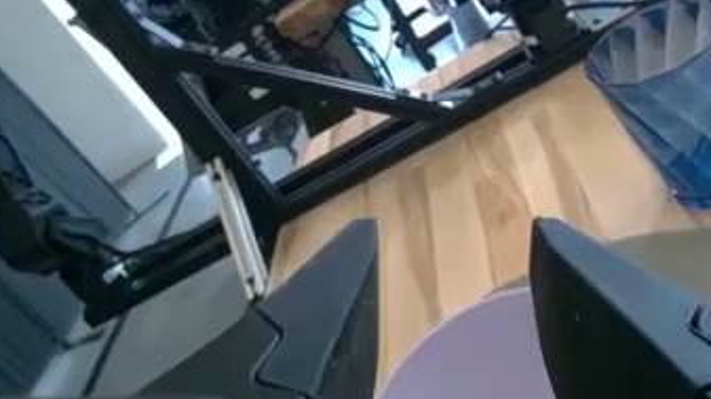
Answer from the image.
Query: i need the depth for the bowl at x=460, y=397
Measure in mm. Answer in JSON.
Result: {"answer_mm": 369}
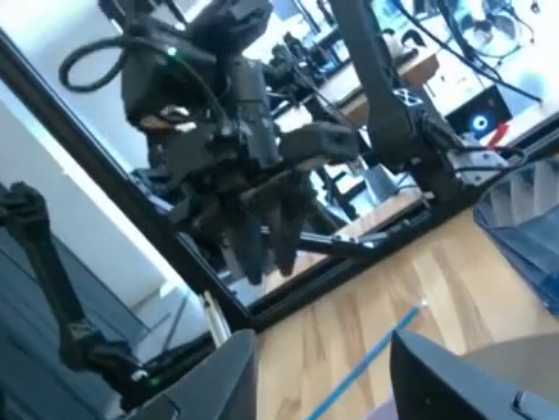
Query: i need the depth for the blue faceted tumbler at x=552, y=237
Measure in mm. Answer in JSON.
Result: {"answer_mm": 377}
